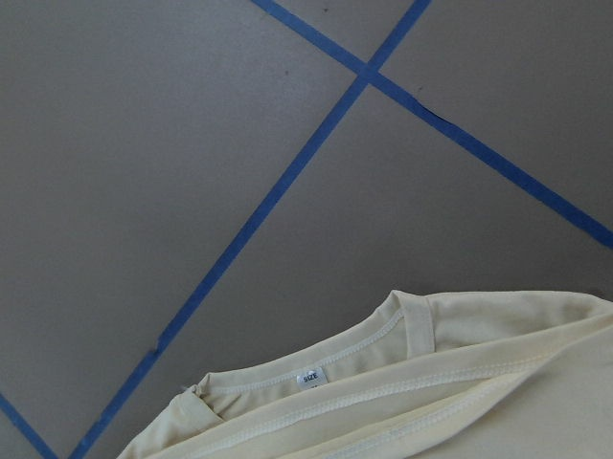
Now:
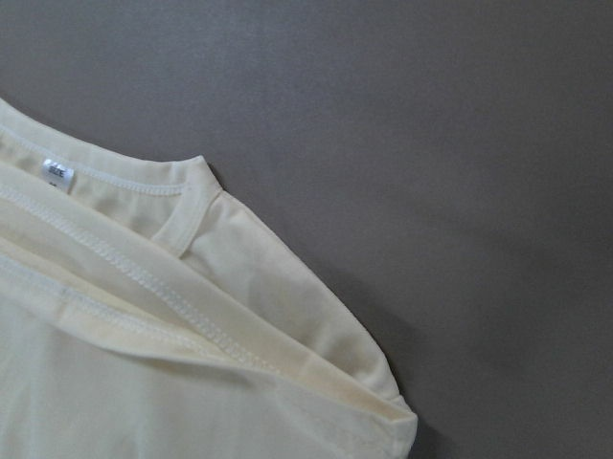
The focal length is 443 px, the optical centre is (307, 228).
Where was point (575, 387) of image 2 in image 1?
out of view
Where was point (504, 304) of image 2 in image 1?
out of view
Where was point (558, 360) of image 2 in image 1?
out of view
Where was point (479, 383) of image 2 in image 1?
out of view
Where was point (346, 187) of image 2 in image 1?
out of view
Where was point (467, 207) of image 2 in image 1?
out of view
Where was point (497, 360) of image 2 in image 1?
out of view
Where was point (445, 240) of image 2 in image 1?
out of view
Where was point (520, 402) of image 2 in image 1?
out of view
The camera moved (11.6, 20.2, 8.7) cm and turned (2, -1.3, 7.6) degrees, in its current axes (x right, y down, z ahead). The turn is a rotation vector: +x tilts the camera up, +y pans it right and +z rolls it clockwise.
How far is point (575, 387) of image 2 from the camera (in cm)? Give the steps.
Same point in image 1: out of view, so can't triangulate
Estimated depth ≈ 15.9 cm
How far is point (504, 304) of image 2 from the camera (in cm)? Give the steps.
Same point in image 1: out of view, so can't triangulate
Estimated depth ≈ 16.7 cm
